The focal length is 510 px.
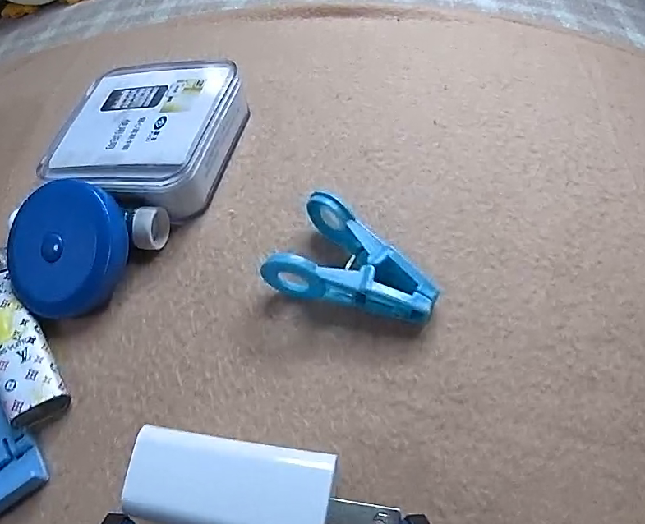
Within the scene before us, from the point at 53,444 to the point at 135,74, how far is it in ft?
0.515

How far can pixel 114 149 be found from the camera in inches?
6.98

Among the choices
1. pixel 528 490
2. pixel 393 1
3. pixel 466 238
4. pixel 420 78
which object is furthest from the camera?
pixel 393 1

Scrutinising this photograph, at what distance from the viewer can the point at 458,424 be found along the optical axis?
0.444 feet

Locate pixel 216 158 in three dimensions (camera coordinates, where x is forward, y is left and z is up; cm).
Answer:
(18.8, 3.9, 4.0)

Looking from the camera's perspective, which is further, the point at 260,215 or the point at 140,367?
the point at 260,215

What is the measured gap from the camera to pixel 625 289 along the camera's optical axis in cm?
15.5

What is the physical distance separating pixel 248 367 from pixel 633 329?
128 millimetres

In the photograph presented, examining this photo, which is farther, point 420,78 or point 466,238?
point 420,78

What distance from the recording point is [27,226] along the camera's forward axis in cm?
16.2

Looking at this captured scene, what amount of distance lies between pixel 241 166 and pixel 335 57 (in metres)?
0.081

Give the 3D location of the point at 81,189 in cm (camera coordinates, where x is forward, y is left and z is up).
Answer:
(15.9, 8.0, 2.8)

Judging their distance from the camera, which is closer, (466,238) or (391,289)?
(391,289)

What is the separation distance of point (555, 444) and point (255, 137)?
0.158 meters

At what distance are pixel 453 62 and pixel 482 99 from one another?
30 mm

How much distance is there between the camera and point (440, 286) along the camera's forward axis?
0.160 m

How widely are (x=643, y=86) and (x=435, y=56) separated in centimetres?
11.2

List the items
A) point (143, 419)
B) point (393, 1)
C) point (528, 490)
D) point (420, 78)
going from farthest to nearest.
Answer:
point (393, 1) → point (420, 78) → point (143, 419) → point (528, 490)

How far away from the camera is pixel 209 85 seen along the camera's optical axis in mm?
191

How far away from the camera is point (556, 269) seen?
0.527 ft

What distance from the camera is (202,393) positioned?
146mm

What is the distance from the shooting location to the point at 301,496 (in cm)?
9.8

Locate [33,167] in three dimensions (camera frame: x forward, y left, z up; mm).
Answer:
(218, 137, 54)
